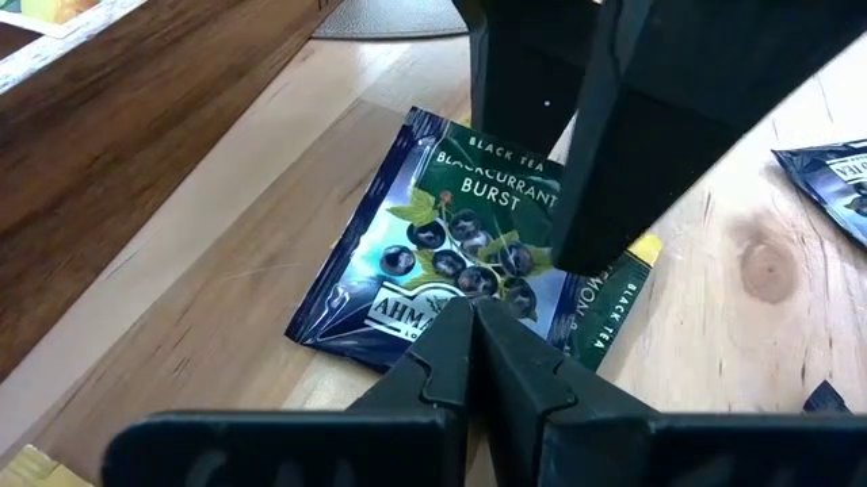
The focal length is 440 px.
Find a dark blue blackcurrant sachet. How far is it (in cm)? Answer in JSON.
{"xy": [447, 237], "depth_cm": 10.7}
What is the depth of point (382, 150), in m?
0.136
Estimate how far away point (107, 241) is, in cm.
10.9
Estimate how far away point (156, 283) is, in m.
0.103
